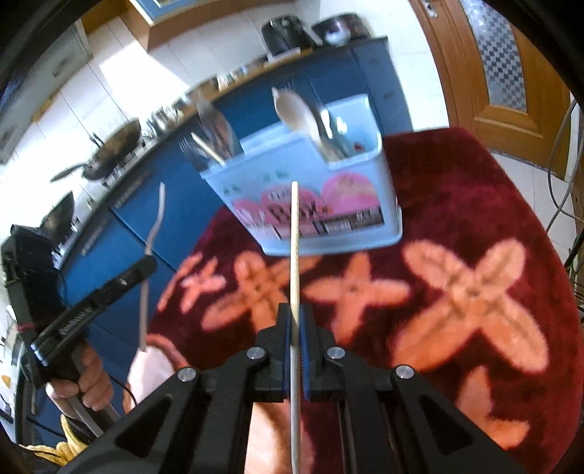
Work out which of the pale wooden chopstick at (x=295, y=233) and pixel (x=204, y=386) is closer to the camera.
pixel (x=204, y=386)

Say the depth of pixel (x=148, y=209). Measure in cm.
57.7 centimeters

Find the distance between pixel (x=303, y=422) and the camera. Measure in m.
0.142 meters

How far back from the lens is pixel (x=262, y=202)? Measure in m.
0.226 meters

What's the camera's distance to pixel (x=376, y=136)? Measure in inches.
6.8 inches

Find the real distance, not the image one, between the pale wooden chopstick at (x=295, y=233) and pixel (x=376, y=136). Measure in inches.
4.9 inches

